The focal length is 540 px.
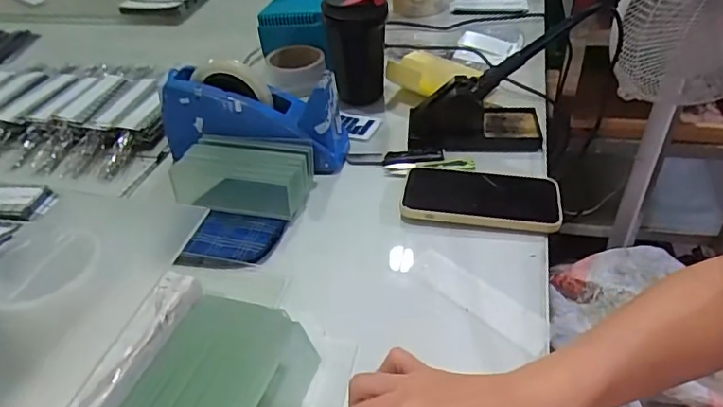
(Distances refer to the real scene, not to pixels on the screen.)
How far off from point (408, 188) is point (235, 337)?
27.0 centimetres

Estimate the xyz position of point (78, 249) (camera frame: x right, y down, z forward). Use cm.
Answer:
(-22.8, 3.7, 43.5)

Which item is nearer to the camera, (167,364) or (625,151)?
(167,364)

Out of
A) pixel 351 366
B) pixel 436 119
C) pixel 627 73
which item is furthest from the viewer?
pixel 627 73

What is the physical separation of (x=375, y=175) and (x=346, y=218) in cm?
7.8

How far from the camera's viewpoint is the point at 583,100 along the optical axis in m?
1.317

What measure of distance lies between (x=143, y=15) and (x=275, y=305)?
0.763m

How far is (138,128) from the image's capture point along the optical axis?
2.244ft

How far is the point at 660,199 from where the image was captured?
1.510 m

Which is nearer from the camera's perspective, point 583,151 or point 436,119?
point 436,119

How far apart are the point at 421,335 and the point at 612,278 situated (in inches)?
27.59

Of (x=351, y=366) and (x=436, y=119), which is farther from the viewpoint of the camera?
(x=436, y=119)

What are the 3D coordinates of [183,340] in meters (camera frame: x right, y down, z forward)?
(-0.132, 0.101, 0.401)

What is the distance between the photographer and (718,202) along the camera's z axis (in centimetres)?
153.4

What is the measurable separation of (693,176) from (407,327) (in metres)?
1.358

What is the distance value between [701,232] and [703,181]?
0.159m

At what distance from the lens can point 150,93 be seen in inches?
27.44

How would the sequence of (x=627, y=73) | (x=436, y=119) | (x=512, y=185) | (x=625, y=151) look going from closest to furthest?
(x=512, y=185), (x=436, y=119), (x=627, y=73), (x=625, y=151)

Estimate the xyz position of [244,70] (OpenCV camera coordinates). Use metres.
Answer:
(-0.133, -0.151, 0.615)

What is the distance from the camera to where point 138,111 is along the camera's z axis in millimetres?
695

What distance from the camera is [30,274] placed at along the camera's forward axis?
409 mm

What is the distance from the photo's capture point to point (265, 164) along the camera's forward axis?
0.588 metres

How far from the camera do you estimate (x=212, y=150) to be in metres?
0.608
